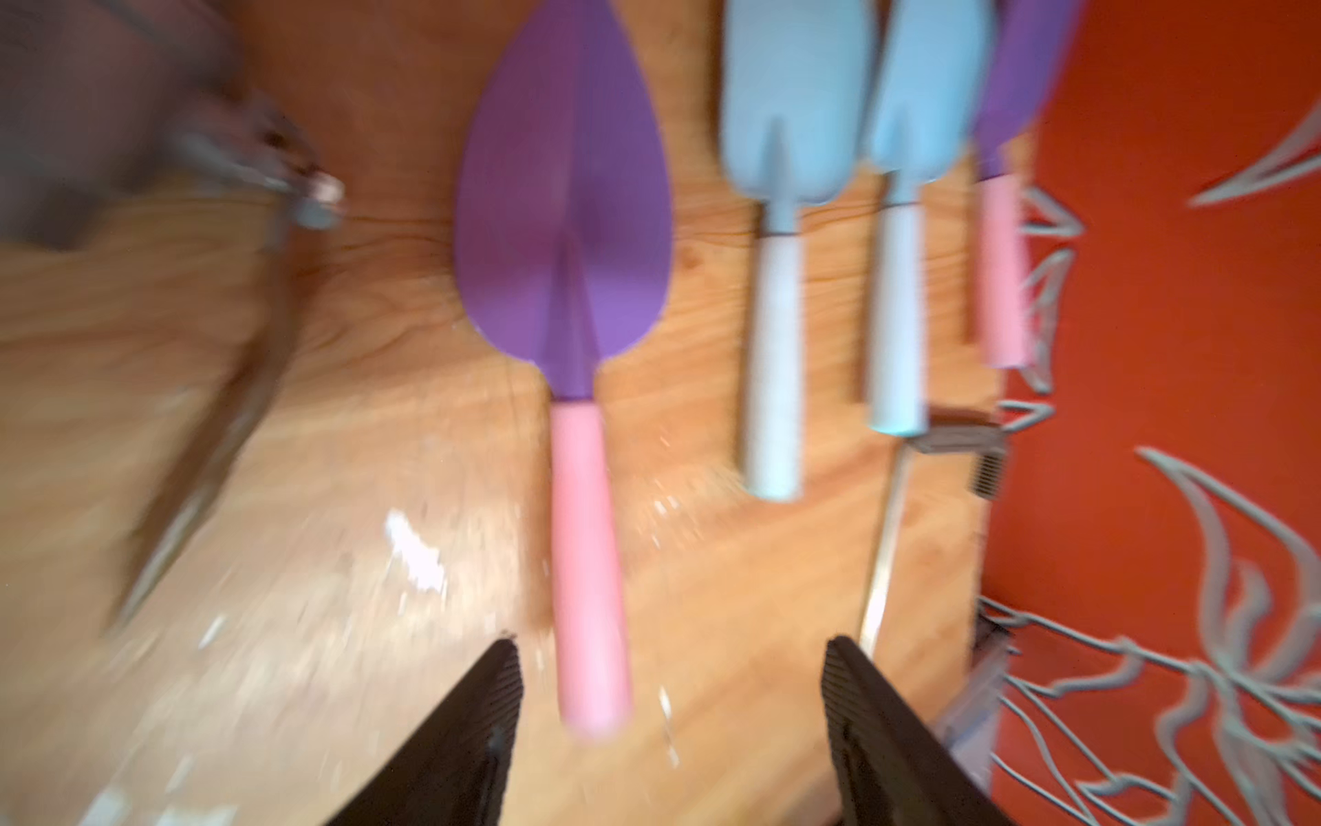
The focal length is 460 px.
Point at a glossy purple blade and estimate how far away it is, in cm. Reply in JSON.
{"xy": [561, 216], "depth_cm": 14.4}
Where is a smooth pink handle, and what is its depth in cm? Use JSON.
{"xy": [1002, 250], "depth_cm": 27.0}
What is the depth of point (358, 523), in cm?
13.7
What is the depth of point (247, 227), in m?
0.111
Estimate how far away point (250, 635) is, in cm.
12.8
